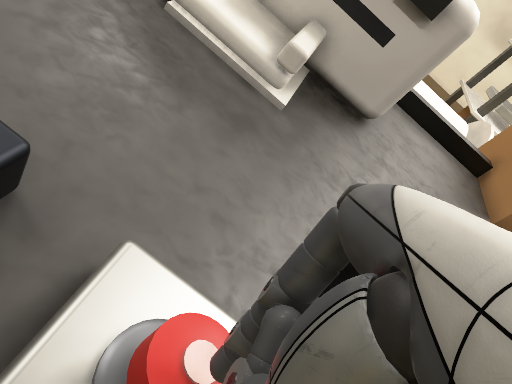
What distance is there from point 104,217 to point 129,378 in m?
0.160

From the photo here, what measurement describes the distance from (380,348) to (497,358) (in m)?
0.025

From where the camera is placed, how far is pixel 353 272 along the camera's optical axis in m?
0.157

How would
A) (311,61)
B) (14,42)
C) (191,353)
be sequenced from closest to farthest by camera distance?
1. (191,353)
2. (14,42)
3. (311,61)

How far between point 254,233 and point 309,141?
25.6cm

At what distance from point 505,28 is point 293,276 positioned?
256.21 inches

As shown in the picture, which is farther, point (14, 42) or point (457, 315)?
point (14, 42)

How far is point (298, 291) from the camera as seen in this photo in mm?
148

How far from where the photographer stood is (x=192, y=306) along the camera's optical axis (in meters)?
0.274

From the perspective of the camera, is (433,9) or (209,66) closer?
(209,66)

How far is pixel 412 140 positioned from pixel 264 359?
3.043 ft

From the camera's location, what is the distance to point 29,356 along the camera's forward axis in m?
0.201

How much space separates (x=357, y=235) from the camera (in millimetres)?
109

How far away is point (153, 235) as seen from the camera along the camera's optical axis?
345mm

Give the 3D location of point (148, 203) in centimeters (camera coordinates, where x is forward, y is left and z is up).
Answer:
(36.3, 10.0, -1.1)

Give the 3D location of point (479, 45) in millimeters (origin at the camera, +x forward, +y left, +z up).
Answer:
(5449, -3132, 2053)

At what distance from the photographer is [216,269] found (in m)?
0.364

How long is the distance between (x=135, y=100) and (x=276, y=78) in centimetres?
26.7

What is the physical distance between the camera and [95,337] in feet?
0.738

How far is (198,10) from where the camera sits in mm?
607

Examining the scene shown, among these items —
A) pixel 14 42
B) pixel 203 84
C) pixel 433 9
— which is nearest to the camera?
pixel 14 42

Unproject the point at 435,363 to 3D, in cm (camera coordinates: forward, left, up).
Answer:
(6.5, -3.0, -2.9)

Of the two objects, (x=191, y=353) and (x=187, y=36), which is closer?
(x=191, y=353)
